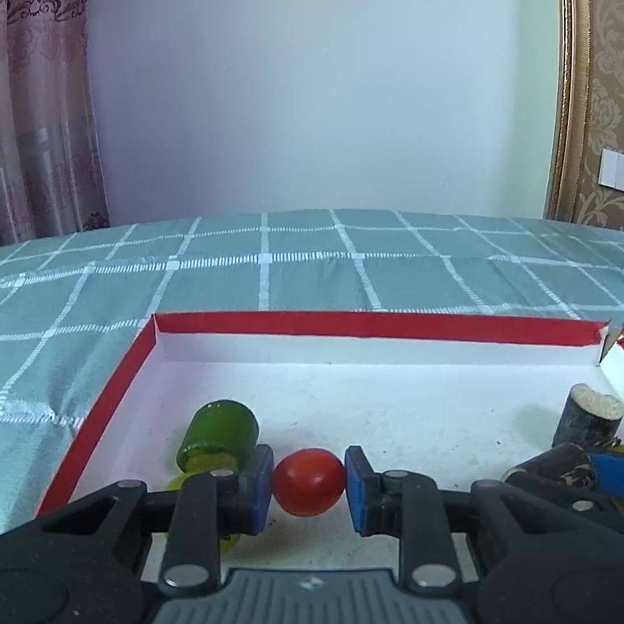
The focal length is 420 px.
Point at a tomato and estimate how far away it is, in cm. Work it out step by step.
Position in the image: (308, 480)
Edge pixels: (308, 448), (308, 516)
Size in pixels = 516 - 448 = 68 px
Real size ≈ 2.3 cm
Distance = focal length × real size / size in pixels = 420 × 2.3 / 68 = 14.2 cm
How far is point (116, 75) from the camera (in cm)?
89.0
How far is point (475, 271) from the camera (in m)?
0.39
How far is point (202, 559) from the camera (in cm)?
6.5
